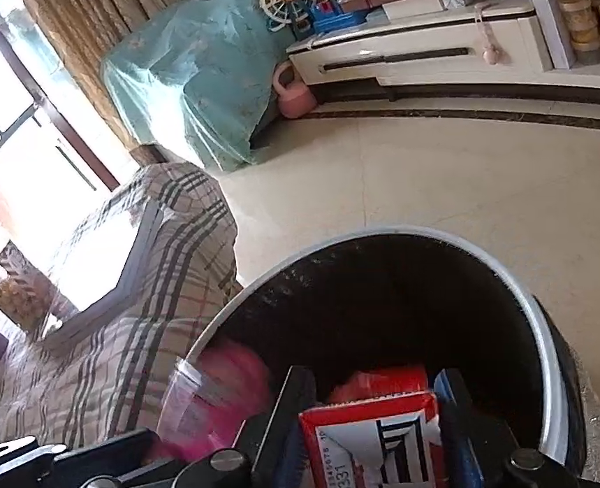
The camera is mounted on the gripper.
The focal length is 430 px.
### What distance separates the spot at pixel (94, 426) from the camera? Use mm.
Roughly 278 millimeters.

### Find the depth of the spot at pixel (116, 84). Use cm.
Roughly 214.2 centimeters.

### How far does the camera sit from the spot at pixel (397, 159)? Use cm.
Roughly 125.8 centimeters.

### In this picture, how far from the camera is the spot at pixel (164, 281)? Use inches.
Roughly 15.1 inches.

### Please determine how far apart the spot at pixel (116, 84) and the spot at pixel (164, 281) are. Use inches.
Roughly 86.1 inches.

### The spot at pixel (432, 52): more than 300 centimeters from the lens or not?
Nope.

